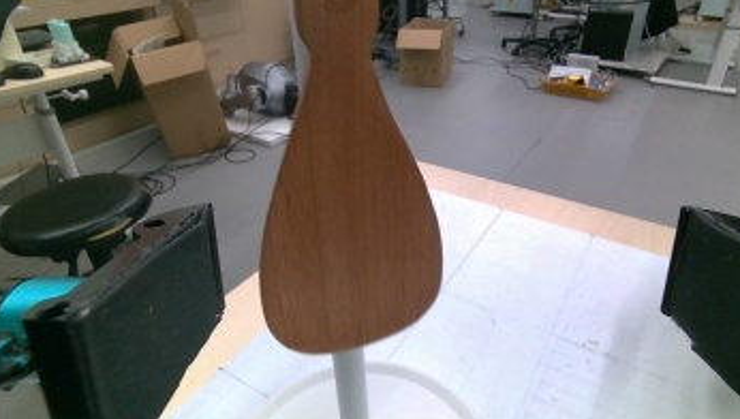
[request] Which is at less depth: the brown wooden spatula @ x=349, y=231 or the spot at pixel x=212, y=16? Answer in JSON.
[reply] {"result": "brown wooden spatula @ x=349, y=231"}
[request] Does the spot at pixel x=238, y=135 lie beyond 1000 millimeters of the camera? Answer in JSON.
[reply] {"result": true}
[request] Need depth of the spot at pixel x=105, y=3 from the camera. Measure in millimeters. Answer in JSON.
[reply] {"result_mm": 2248}
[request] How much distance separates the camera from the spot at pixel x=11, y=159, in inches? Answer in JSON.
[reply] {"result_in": 66}
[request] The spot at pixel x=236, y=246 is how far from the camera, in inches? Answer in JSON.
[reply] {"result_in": 66}
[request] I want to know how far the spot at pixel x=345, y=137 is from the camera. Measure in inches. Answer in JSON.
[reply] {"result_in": 6}
